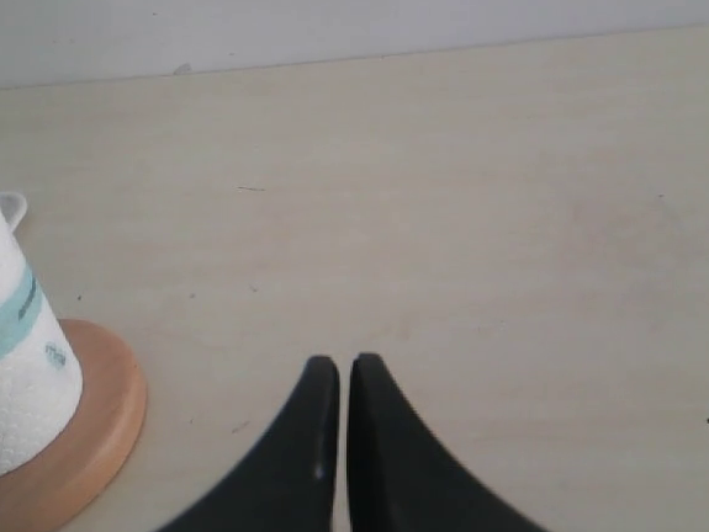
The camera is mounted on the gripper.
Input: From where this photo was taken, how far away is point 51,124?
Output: It's roughly 601 mm from the lens.
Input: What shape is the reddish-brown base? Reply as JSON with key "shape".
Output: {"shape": "round"}
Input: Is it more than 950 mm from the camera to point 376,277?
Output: nope
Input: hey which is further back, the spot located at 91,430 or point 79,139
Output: Point 79,139.
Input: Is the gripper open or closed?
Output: The gripper looks nearly closed, with only a narrow gap between its fingers.
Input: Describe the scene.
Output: Two dark gripper fingers reach over a pale, wood-like surface that is mostly empty. At the left edge, a white paper-towel-like roll with teal markings stands on a round, reddish-brown base. A plain pale strip runs along the top of the view.
